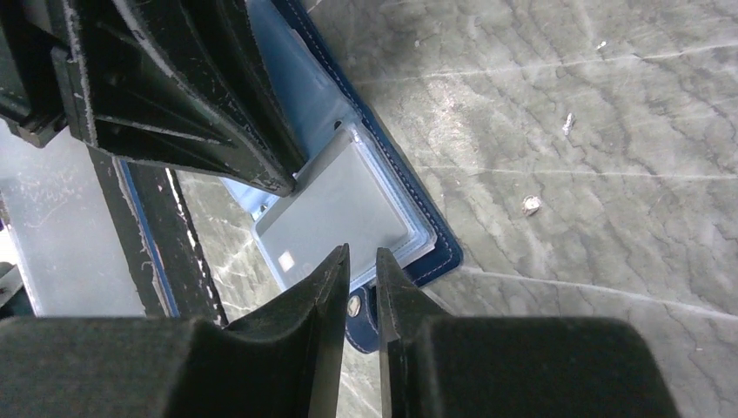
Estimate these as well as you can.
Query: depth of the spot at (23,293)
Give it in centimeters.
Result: ~76.8 cm
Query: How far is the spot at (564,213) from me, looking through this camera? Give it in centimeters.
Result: ~12.8 cm
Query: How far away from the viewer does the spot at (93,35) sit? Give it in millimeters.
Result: ~109 mm
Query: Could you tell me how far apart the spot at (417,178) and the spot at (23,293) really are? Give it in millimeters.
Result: ~978 mm
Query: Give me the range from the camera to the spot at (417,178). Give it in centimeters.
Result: ~15.8 cm
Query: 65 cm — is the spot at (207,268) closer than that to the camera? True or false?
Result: true
